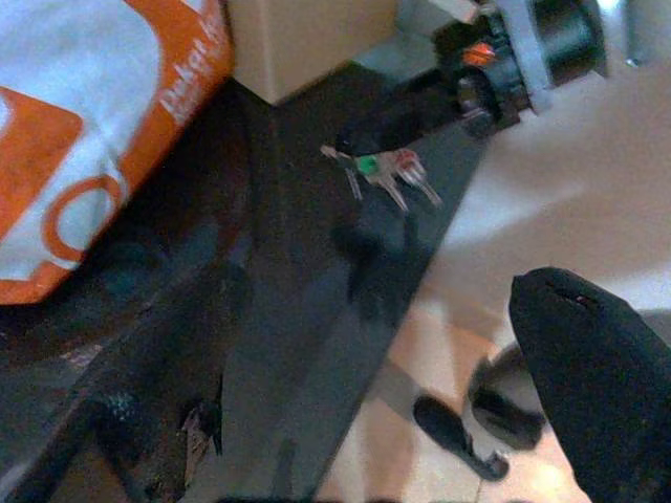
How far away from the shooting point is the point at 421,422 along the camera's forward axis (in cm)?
77.1

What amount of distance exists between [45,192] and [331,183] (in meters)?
0.188

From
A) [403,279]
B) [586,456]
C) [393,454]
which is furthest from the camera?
[393,454]

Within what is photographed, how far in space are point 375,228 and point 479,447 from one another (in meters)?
0.525

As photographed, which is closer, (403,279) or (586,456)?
(586,456)

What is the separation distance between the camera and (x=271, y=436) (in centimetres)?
24.7

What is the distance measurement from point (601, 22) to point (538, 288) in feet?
0.523

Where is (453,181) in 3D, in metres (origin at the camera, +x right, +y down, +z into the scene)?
(0.092, -0.057, 0.346)

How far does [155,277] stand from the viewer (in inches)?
11.46

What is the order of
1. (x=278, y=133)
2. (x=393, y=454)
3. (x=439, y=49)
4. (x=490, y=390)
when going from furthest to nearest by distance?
(x=393, y=454) > (x=490, y=390) > (x=278, y=133) > (x=439, y=49)

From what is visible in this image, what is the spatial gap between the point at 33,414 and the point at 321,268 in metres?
0.191

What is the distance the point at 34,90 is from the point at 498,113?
224 millimetres

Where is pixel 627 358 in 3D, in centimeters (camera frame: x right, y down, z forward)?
(4.5, 1.7, 6.6)

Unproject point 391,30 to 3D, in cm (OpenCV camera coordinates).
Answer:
(5.3, -22.7, 43.5)

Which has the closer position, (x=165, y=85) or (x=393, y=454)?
(x=165, y=85)

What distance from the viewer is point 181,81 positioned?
293 mm

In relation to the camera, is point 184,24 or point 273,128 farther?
point 273,128

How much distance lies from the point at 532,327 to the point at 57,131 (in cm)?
24.0

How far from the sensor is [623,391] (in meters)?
0.067

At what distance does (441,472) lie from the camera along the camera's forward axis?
72.9cm

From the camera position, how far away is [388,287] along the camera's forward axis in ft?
0.987

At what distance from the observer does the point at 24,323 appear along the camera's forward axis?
26.9 centimetres

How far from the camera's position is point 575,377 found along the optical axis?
0.078m
